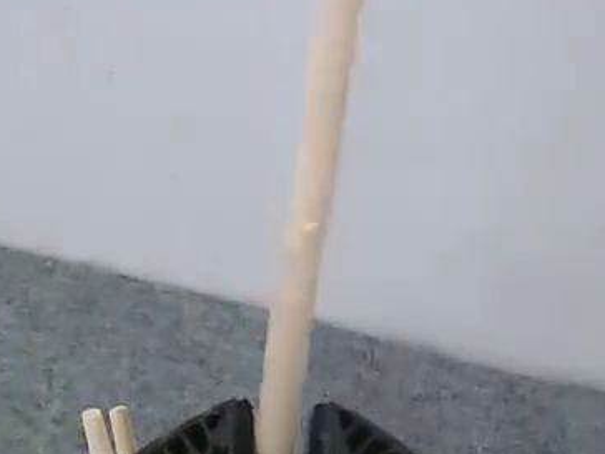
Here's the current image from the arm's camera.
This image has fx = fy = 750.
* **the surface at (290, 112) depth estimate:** 361 millimetres
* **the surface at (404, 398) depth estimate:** 391 millimetres
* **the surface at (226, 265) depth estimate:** 437 millimetres
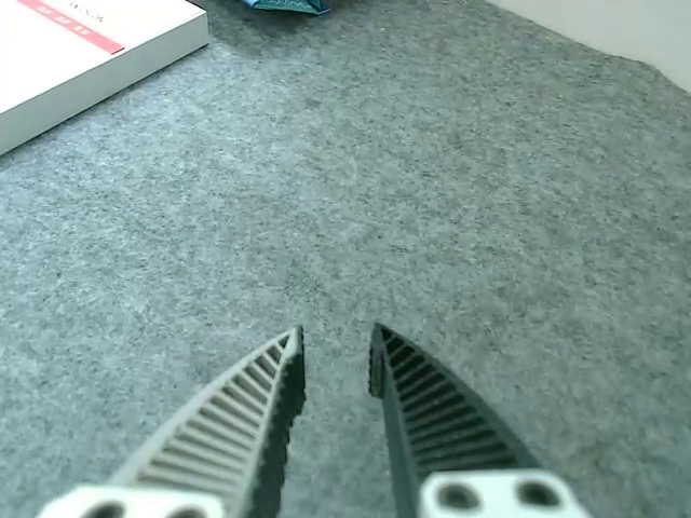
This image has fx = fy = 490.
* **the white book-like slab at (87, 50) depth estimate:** 273 millimetres
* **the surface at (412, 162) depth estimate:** 282 millimetres
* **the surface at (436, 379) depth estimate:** 110 millimetres
